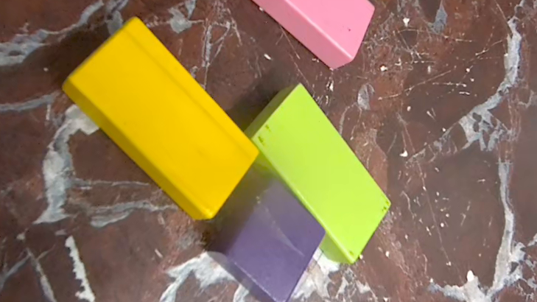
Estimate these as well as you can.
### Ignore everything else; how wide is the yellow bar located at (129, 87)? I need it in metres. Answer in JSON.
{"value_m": 0.030}

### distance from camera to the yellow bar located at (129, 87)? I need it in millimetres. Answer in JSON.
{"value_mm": 151}

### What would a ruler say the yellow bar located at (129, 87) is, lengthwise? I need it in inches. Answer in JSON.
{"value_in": 2.3}

